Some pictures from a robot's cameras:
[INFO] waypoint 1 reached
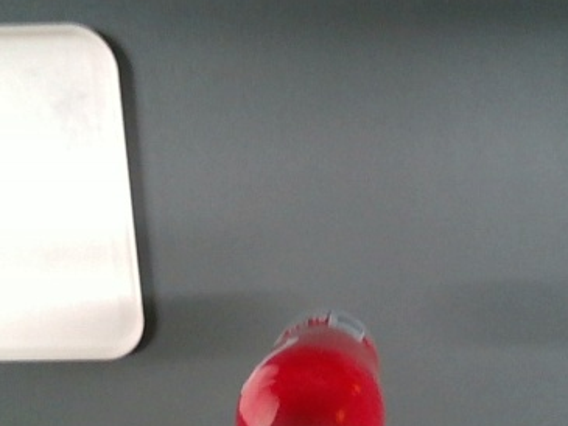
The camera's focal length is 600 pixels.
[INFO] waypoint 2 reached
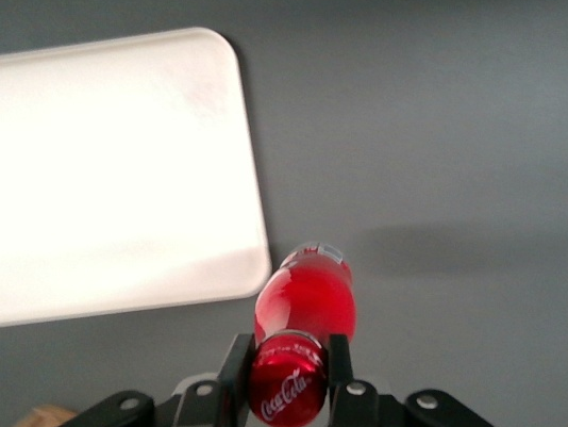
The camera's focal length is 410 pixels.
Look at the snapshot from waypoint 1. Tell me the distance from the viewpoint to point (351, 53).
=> About 0.459 meters.
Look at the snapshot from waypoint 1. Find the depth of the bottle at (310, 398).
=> About 0.168 meters.
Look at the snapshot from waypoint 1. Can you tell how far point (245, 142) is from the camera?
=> About 0.474 meters.
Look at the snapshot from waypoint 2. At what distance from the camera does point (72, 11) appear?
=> About 0.388 meters.
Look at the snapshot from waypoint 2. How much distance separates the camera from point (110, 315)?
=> About 0.448 meters.
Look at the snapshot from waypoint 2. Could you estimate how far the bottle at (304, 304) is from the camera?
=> About 0.171 meters.
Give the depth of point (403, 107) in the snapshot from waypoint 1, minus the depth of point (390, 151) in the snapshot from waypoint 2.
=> 0.069 meters.
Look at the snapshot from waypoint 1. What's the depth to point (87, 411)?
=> About 0.517 meters.
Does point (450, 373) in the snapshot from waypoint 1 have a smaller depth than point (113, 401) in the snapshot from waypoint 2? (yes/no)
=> No.
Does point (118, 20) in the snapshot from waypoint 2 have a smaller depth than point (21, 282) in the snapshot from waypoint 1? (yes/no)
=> Yes.
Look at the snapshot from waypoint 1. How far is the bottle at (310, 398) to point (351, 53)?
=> About 0.341 meters.
